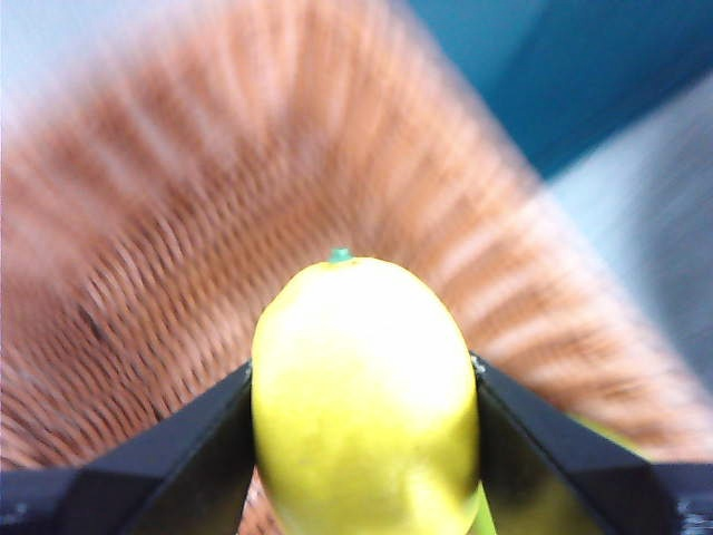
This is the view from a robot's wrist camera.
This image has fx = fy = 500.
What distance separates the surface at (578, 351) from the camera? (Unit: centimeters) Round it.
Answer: 19 centimeters
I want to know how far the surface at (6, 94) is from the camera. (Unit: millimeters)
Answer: 241 millimeters
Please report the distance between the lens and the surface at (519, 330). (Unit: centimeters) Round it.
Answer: 21 centimeters
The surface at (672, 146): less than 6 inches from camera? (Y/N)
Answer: N
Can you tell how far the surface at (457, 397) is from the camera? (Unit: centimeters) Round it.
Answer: 10 centimeters
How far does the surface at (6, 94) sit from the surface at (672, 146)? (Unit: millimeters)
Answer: 333 millimeters
